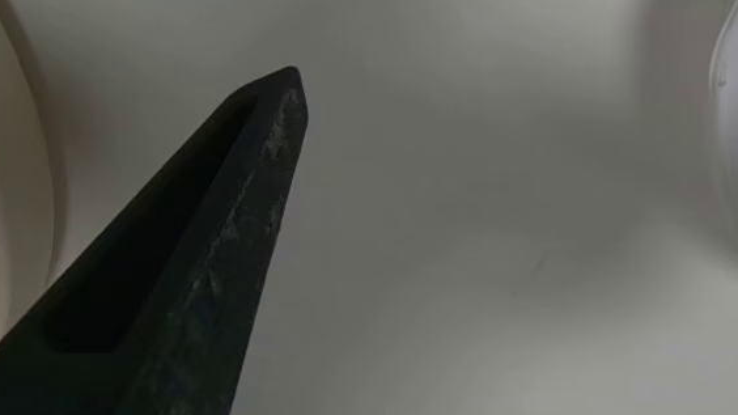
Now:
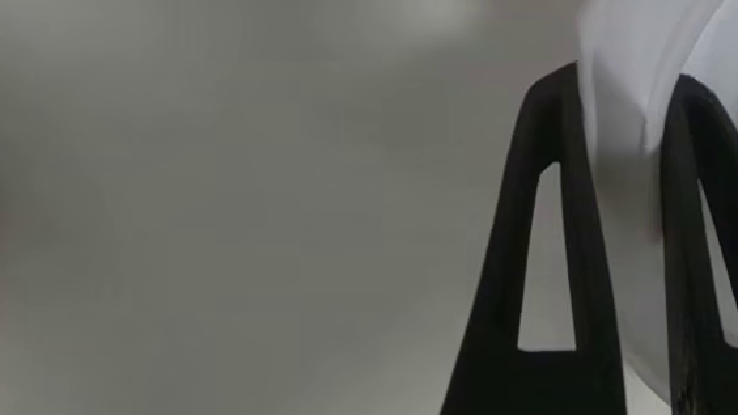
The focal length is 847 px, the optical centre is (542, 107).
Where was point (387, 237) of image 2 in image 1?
[432, 125]
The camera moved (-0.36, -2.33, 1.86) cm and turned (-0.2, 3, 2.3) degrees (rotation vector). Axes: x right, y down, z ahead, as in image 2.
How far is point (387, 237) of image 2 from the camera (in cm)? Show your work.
Match in image 1: (432, 125)
Lens distortion: small
With the camera's turn undone = (432, 125) rotated by (0.2, -3, -2.3) degrees = (387, 128)
Parallax in y = 128 - 237 = -109 px
Pixels from centre = 128 - 107 = 21 px
Depth = (focal length × move down - pixels from centre × move ahead) / parallax = (847 × (-2.33) - 21 × 1.86) / (-109) = (-1973.51 - 39.06) / (-109) = -2012.57 / (-109) = 18.5 cm
